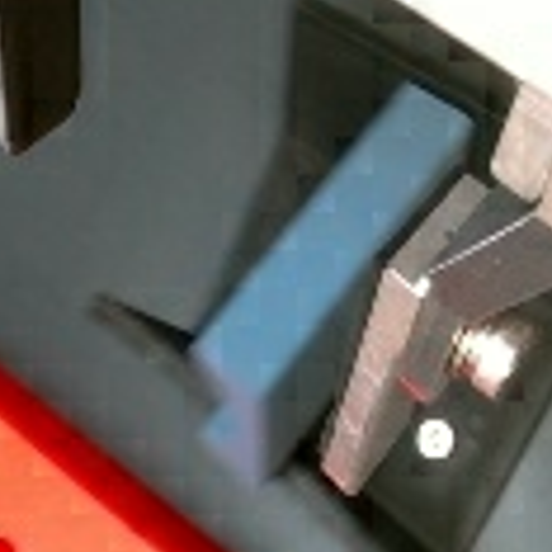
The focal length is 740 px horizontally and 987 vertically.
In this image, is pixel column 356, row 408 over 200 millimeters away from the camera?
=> No.
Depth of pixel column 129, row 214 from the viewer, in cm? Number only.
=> 32.7
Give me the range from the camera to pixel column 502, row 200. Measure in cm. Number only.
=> 11.1
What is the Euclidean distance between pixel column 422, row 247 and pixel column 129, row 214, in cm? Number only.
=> 22.9
